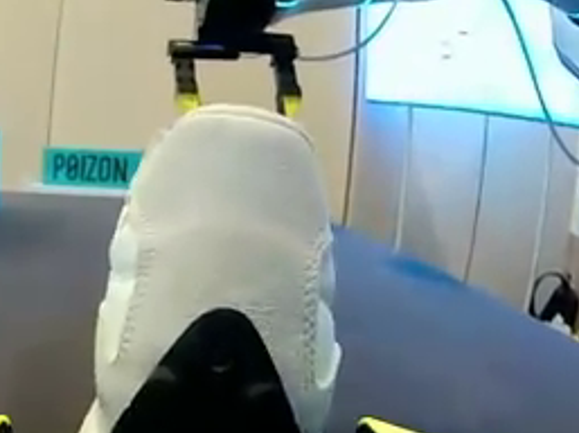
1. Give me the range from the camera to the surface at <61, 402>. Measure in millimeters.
Depth: 183 mm.
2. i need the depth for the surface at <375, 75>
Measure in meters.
Approximately 2.121 m.
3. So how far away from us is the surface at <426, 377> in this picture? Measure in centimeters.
About 27.1 cm from the camera.
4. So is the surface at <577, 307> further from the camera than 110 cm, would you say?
Yep.
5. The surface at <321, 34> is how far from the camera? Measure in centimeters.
The surface at <321, 34> sits about 231.3 cm away.
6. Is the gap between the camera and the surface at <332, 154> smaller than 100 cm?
Nope.
